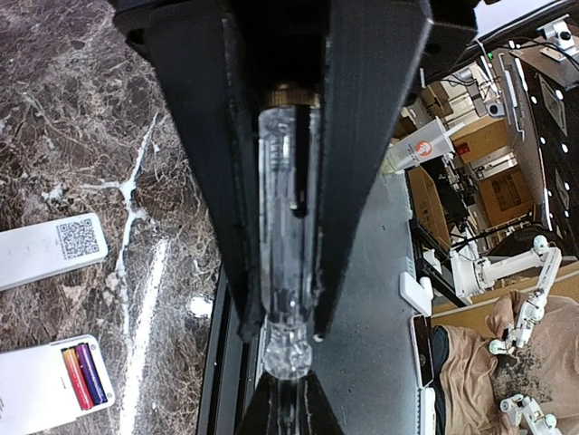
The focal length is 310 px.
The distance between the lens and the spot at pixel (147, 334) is 22.1 centimetres.
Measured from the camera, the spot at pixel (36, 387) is 13.3 centimetres away.
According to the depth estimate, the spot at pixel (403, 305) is 55.9 centimetres from the camera.
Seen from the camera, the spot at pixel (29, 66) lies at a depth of 20.0 centimetres.
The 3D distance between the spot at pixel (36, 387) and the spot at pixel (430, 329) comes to 70.3 centimetres.
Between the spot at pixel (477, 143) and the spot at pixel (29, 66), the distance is 547.6 centimetres.
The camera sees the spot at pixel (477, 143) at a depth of 431.1 centimetres.
